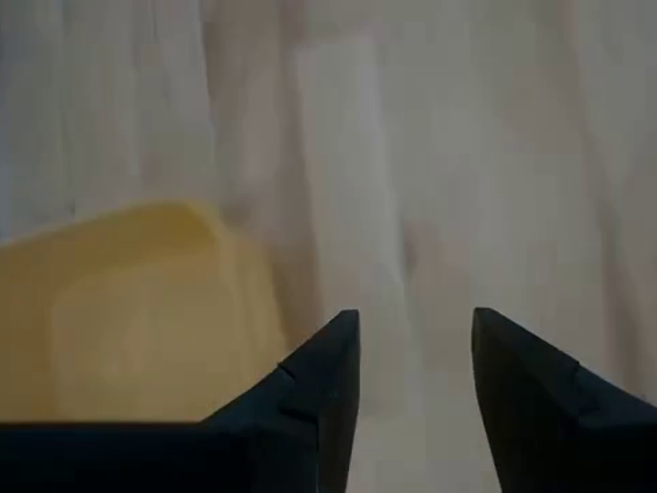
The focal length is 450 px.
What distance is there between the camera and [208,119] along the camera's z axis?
0.805 feet

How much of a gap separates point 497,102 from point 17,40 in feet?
0.968

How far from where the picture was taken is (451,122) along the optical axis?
0.204 metres

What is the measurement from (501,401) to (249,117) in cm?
19.9

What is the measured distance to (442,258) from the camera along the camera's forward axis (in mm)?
199

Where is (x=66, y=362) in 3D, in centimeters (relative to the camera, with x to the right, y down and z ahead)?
(-14.5, 6.5, 25.8)

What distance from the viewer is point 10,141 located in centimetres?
28.8

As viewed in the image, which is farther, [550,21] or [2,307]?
[2,307]

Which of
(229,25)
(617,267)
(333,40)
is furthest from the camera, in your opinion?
(229,25)

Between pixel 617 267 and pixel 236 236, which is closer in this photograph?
pixel 617 267

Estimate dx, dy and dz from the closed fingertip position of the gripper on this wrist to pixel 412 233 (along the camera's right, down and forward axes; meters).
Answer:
(0.020, -0.025, 0.097)

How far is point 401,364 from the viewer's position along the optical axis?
20.0cm

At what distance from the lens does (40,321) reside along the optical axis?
0.255 metres

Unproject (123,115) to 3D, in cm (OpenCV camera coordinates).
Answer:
(-11.6, -7.5, 26.3)

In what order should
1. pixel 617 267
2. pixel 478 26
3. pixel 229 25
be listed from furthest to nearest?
pixel 229 25 > pixel 478 26 > pixel 617 267

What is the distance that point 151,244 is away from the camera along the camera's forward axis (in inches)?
9.55

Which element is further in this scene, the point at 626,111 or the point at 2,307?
the point at 2,307

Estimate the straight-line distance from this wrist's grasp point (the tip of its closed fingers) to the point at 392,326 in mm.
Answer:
98

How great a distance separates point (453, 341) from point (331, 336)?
0.123 metres

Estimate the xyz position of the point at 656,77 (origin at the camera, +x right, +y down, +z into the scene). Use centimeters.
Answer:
(14.0, -7.2, 17.7)

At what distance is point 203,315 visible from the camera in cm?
23.5

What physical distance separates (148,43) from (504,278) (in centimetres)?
23.4

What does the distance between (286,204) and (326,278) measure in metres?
0.043

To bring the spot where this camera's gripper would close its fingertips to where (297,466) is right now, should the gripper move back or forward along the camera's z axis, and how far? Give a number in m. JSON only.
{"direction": "back", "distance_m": 0.056}

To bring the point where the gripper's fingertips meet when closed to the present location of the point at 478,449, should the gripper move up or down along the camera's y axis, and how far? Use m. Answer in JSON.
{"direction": "down", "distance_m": 0.069}

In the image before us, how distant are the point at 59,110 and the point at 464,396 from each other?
0.280 m

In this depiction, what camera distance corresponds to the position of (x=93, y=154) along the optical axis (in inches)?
10.53
